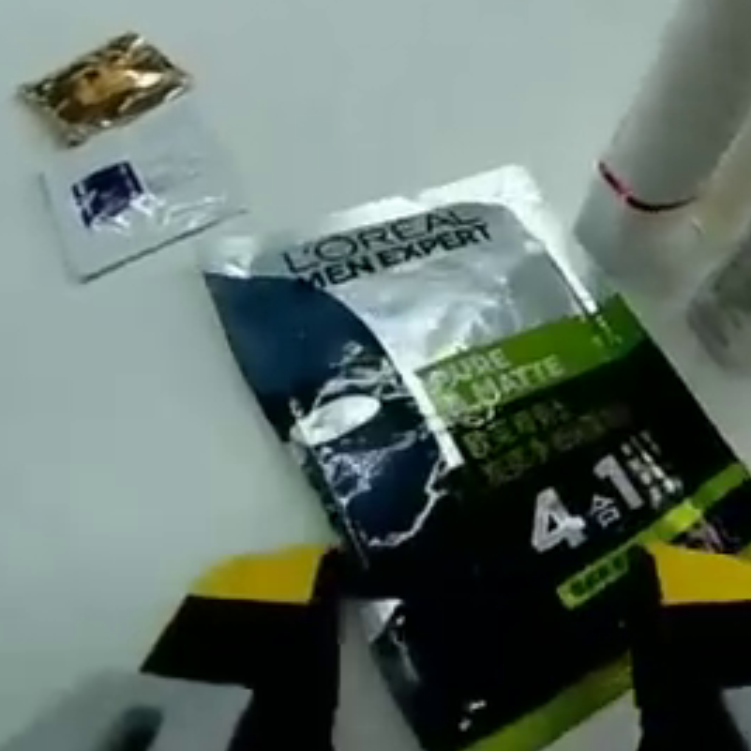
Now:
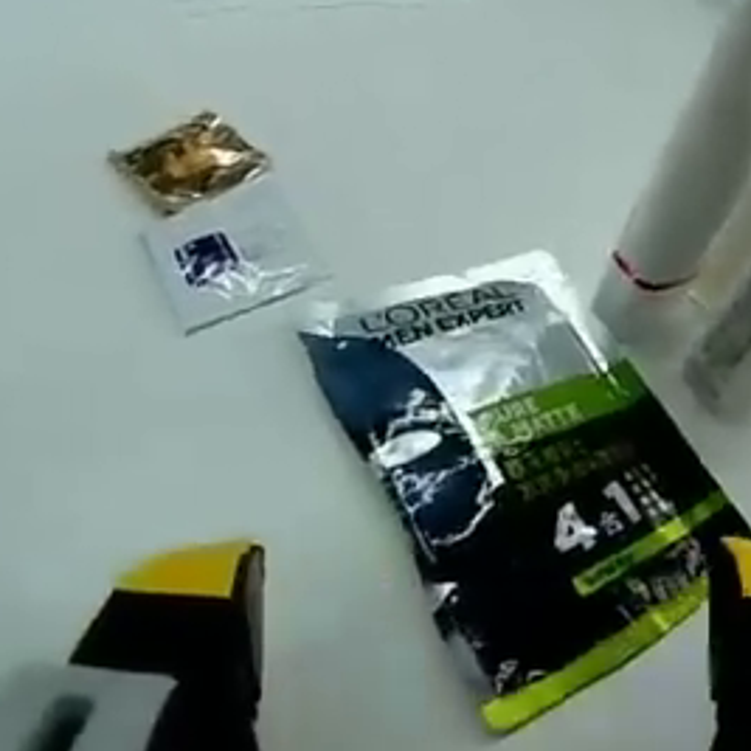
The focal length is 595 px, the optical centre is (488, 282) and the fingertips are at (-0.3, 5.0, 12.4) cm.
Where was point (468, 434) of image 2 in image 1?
[416, 399]
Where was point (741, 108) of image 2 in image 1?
out of view
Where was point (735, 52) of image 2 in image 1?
out of view
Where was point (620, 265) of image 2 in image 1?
[609, 182]
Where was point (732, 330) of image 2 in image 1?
[749, 264]
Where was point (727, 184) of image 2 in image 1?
[737, 89]
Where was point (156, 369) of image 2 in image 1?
[46, 326]
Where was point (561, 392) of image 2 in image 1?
[537, 341]
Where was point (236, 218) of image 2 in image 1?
[146, 146]
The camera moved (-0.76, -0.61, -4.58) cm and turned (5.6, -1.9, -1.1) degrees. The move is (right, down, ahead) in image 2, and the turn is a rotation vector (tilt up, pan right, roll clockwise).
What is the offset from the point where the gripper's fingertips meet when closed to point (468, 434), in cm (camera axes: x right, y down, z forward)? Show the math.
Same point in image 1: (416, 399)
Lens distortion: small
Corrected for the turn = (416, 399) rotated by (-5.6, 1.9, 1.1) degrees = (432, 459)
Shift in x = 432 - 468 = -36 px
Pixels from centre = 432 - 488 = -56 px
Depth = (focal length * move right - pixels from centre * move ahead) / shift = (595 * (-0.76) - (-56) * (-4.58)) / (-36) = (-452.2 - 256.48) / (-36) = -708.68 / (-36) = 19.7 cm
Right of the camera: about -0.7 cm
Down from the camera: about 5.2 cm
From the fingertips = (right, down, depth) - fingertips = (-0.7, 5.2, 19.7) - (-0.3, 5.0, 12.4) = (-0.4, 0.2, 7.3) cm
Between the fingers? no
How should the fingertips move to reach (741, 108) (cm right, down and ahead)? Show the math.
Same point in image 1: out of view, so can't triangulate
Estimated depth: about 17.0 cm
Right of the camera: about 8.0 cm
Down from the camera: about -5.5 cm
From the fingertips = (right, down, depth) - fingertips = (8.0, -5.5, 17.0) - (-0.3, 5.0, 12.4) = (8.3, -10.5, 4.6) cm
Between the fingers? no
